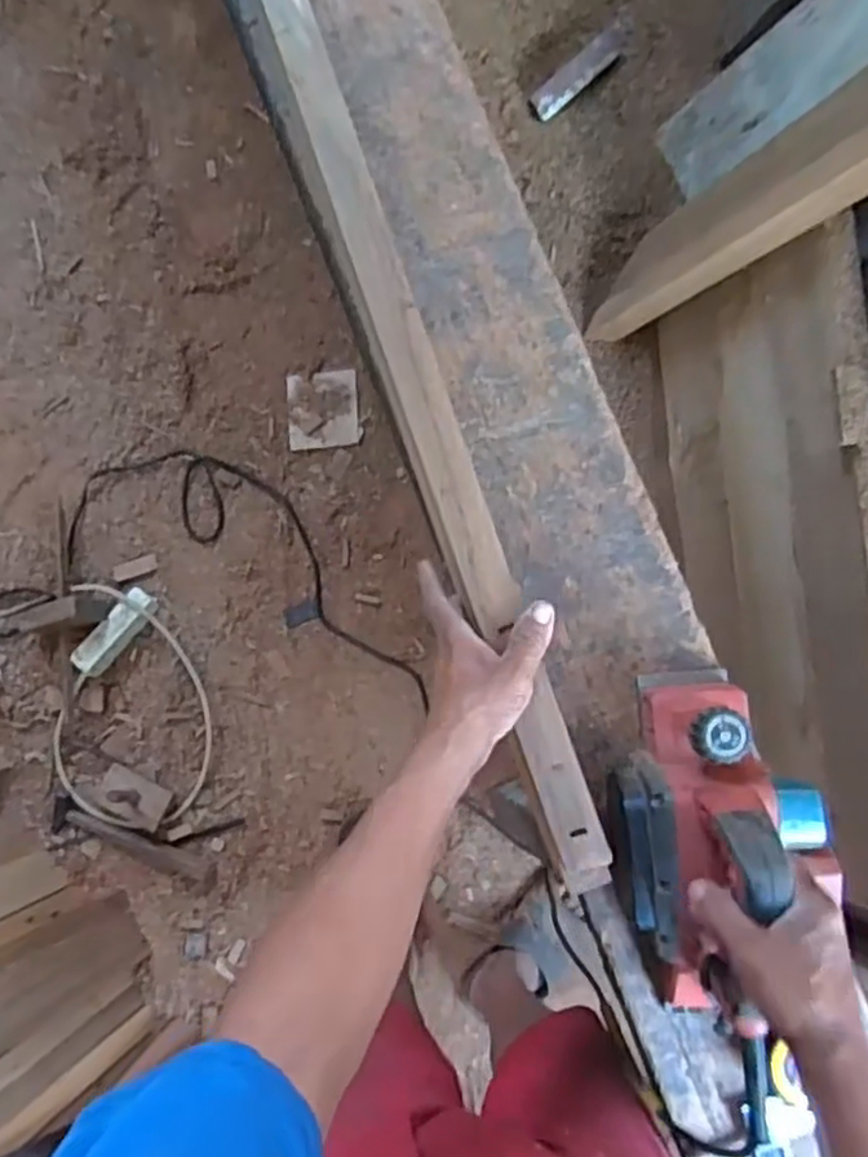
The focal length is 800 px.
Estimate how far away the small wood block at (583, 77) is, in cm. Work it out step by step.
Opposite edges: (532, 112), (628, 33)
True size ~ 17.3 cm
Apparent size = sqrt((628 - 532)**2 + (112 - 33)**2) = 124 px
Distance = focal length * true size / apparent size = 800 * 17.3 / 124 = 111.6 cm
